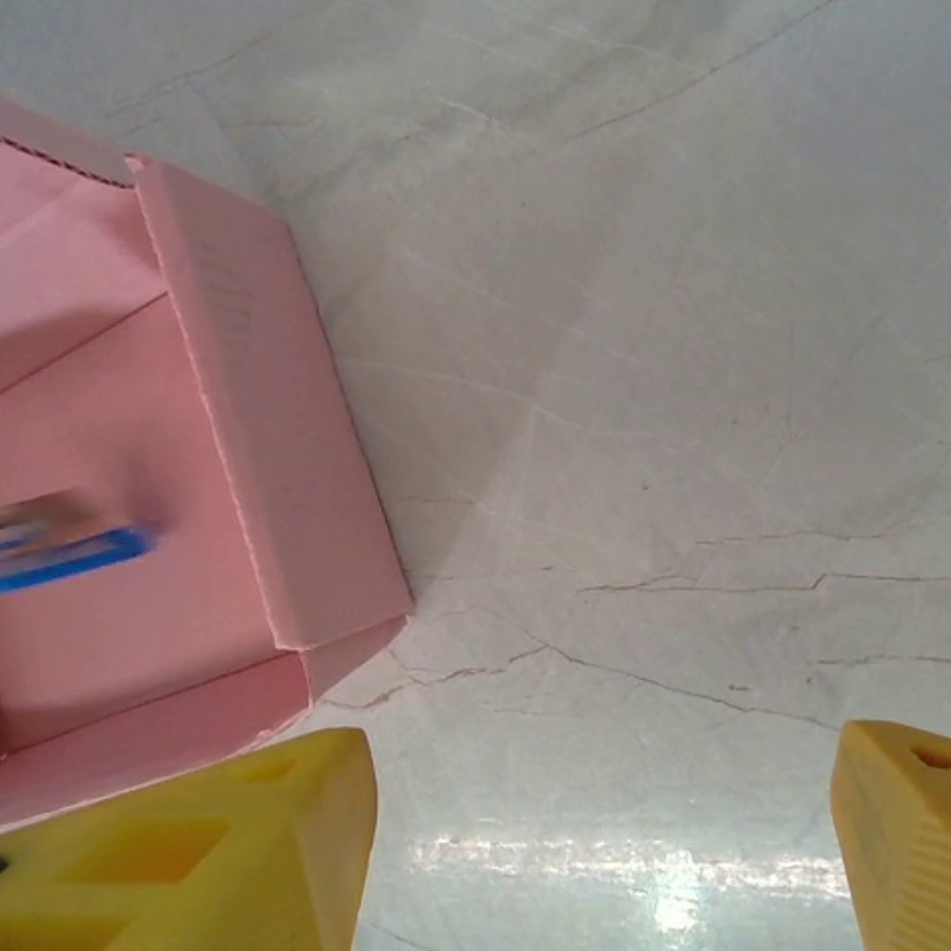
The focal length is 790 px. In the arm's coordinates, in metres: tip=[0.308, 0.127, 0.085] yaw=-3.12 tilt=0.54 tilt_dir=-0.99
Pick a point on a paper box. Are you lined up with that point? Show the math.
Paper box: pixel (145, 368)
Spot straight below the gripper: (709, 638)
Offset right in the image ≈ -0.150 m
Offset up in the image ≈ 0.064 m
Image right, in the arm's axes = (cos(yaw), sin(yaw)) = (cos(-3.12), sin(-3.12)) = (-1.000, -0.022)
Image up, in the arm's axes = (-sin(yaw), cos(yaw)) = (0.022, -1.000)
Move = offset right × image right + offset up × image up = -0.150 × (-1.000, -0.022) + 0.064 × (0.022, -1.000) = (0.151, -0.061) m
Goal = tip + move = (0.308, 0.127) + (0.151, -0.061) = (0.459, 0.066) m
Distance to move = √(0.151² + (-0.061)²) = 0.163 m
Lined up (within 0.02 m)? 0.163 ≥ 0.02, so no
